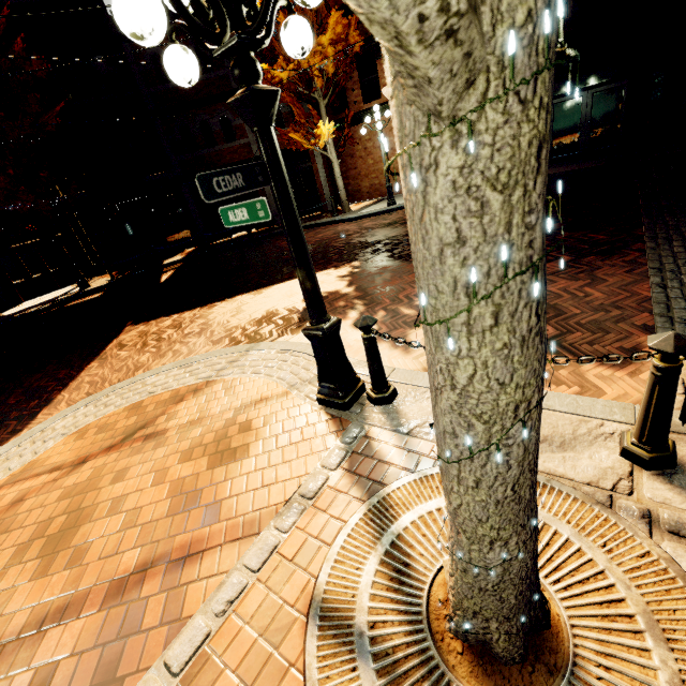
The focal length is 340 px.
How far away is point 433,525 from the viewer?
6.92 ft

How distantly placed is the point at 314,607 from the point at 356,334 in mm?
3517

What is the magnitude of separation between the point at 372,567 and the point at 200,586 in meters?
1.10

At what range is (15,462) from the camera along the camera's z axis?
13.2ft

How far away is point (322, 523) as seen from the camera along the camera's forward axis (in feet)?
7.67

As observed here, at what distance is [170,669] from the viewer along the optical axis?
1.79 meters

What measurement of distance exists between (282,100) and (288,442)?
16.4 m

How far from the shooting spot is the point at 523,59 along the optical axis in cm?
54

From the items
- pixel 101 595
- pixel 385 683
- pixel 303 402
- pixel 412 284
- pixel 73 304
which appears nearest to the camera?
pixel 385 683

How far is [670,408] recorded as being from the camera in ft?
6.42

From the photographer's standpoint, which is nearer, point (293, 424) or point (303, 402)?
point (293, 424)

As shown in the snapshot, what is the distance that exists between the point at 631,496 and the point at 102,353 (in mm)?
8399

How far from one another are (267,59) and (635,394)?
18248 mm

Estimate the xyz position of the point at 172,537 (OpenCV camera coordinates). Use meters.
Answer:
(-1.26, 1.43, 2.53)

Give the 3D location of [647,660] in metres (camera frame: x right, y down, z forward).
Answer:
(1.25, 1.30, 1.41)

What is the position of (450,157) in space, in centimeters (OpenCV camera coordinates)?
(20, -34, 62)

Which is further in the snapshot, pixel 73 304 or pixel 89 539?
pixel 73 304

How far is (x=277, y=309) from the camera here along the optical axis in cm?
690

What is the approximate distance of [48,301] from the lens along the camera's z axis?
13.9 meters

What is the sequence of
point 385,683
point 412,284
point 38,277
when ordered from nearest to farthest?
1. point 385,683
2. point 412,284
3. point 38,277

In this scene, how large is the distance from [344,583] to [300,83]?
17540 millimetres

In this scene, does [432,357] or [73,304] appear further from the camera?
[73,304]

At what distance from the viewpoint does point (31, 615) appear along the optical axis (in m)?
2.25
